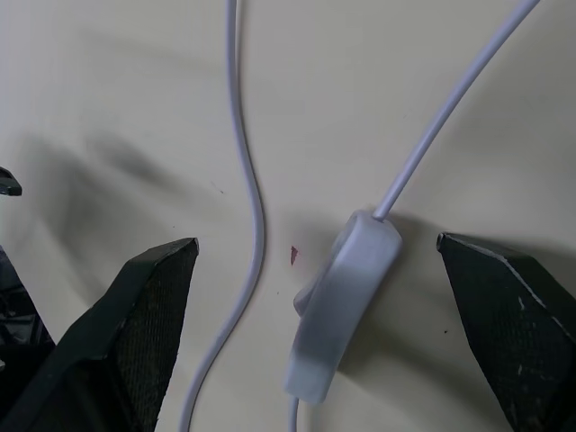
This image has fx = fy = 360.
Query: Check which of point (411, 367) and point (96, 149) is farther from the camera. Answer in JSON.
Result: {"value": "point (96, 149)"}
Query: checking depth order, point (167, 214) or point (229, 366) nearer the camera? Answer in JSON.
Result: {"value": "point (229, 366)"}
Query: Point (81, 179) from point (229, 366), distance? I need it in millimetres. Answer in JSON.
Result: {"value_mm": 174}
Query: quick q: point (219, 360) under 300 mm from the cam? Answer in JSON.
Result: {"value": true}
